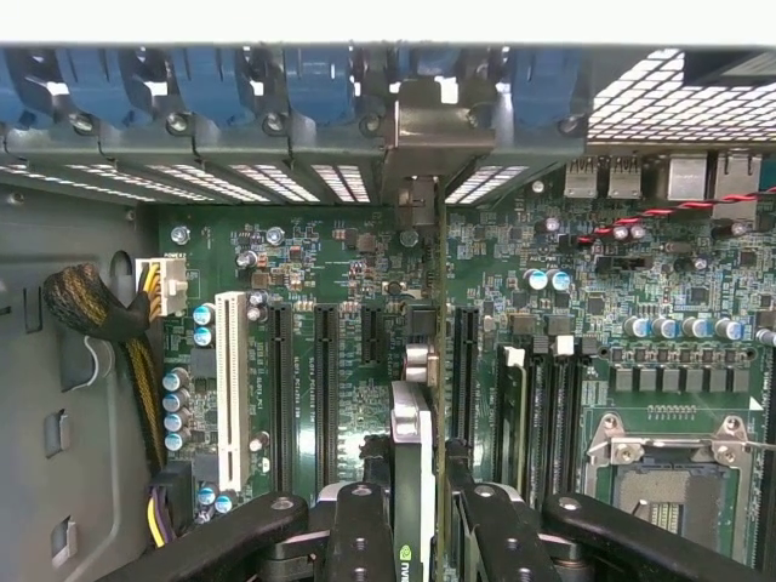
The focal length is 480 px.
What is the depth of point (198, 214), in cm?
21.0
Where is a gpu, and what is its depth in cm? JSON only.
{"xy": [412, 426], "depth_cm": 13.2}
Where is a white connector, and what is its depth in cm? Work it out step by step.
Location: (232, 388)
Edges: (231, 291), (235, 491)
Span in pixels = √((235 − 231)² + (491 − 291)²) = 200 px
Actual span ≈ 8.7 cm
Depth = focal length × actual span ÷ span in pixels = 480 × 8.7 ÷ 200 = 20.9 cm
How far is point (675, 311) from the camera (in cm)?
21.2
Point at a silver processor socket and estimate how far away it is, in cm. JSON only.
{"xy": [668, 485], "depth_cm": 21.7}
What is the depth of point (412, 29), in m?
0.06
